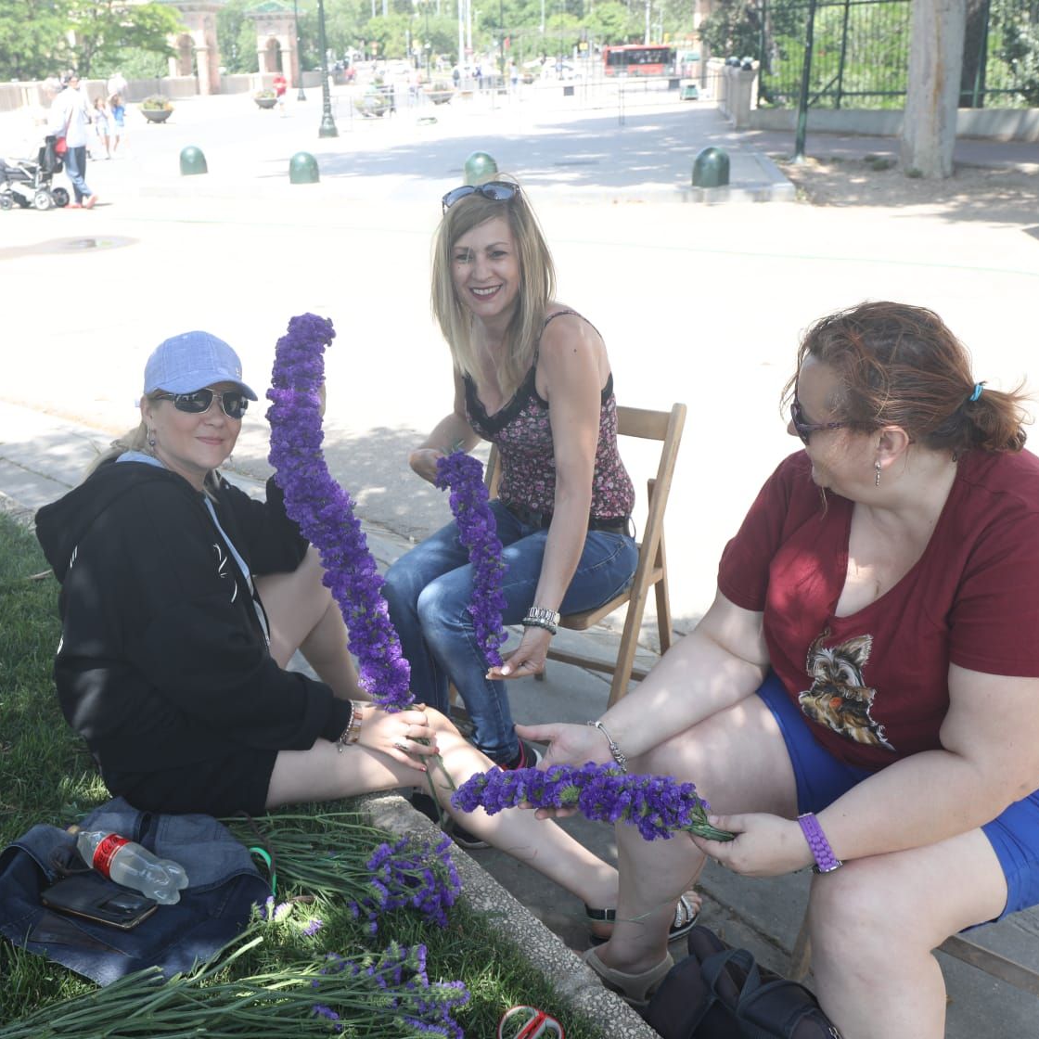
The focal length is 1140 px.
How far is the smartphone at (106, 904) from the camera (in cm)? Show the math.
Opposite edges: (51, 885), (148, 916)
Actual span parallel to the image plane ≈ 20.8 cm
Span in pixels = √((148 − 51)² + (916 − 885)²) = 102 px
Depth = focal length × actual span ÷ span in pixels = 1140 × 20.8 ÷ 102 = 232.5 cm
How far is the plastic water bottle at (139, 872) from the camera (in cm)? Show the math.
Opposite edges: (77, 834), (185, 888)
Actual span parallel to the image plane ≈ 25.4 cm
Span in pixels = √((185 − 77)² + (888 − 834)²) = 121 px
Depth = focal length × actual span ÷ span in pixels = 1140 × 25.4 ÷ 121 = 239.3 cm
